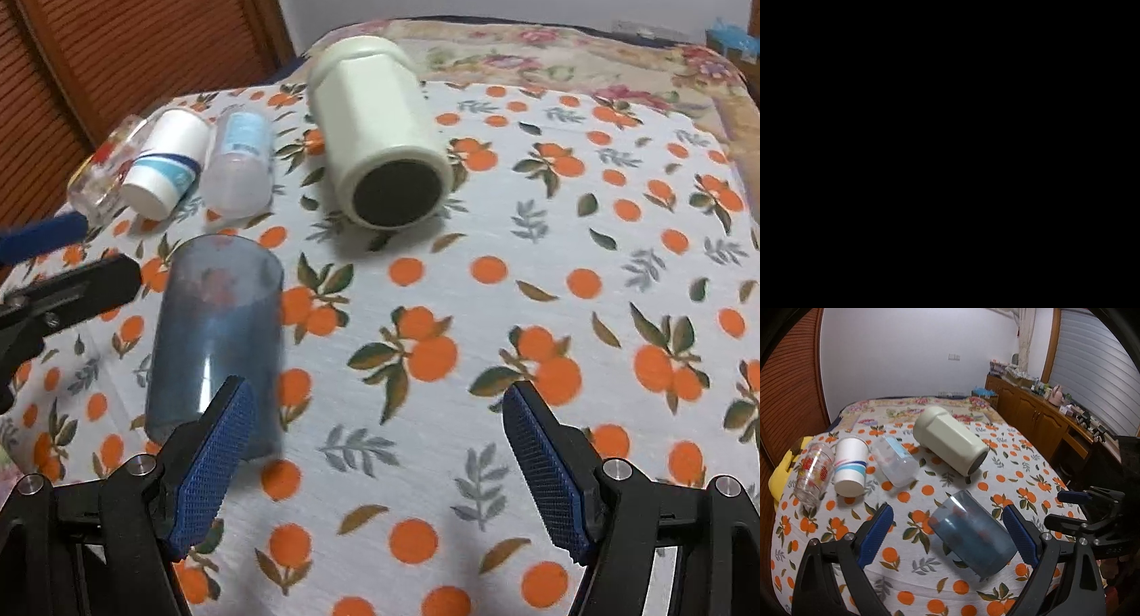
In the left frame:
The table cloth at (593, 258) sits 8.9 in from the camera.
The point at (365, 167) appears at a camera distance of 8.4 in.
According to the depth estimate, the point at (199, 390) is 6.4 in from the camera.
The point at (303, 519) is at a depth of 6.9 in.
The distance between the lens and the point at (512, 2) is 62.3 in.
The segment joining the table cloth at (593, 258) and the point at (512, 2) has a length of 81.6 in.
